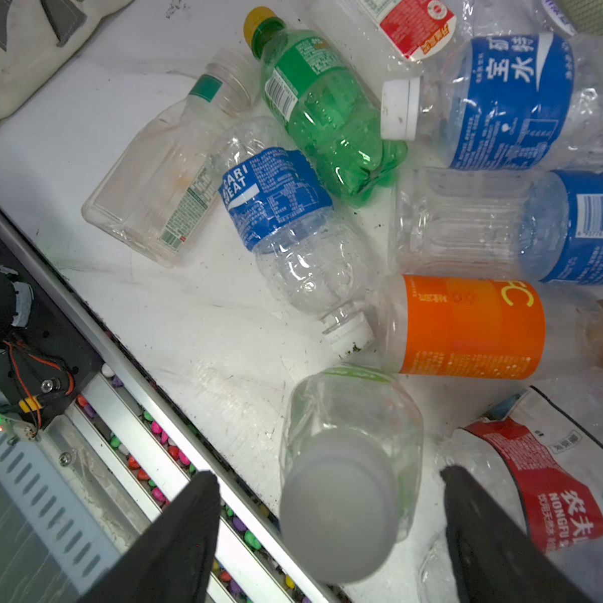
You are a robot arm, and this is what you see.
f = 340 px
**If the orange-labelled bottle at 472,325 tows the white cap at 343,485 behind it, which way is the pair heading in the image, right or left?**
Right.

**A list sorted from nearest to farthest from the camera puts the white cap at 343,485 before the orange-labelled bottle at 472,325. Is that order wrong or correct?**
Correct.

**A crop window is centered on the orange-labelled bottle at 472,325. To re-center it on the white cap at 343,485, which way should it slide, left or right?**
Left.

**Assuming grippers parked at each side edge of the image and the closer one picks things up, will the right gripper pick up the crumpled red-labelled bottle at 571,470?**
Yes.

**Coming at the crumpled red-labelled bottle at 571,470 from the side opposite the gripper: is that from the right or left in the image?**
Right.

